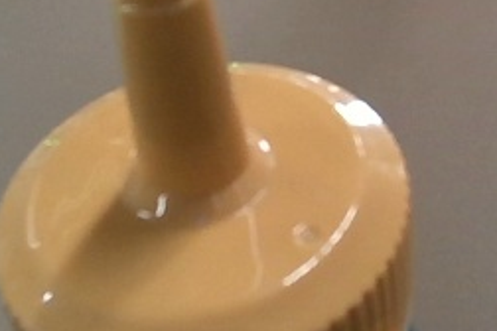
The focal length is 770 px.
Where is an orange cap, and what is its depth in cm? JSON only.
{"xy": [204, 259], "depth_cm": 9.0}
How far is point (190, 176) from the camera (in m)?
0.094
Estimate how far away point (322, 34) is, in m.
0.413
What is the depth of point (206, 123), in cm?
9.2
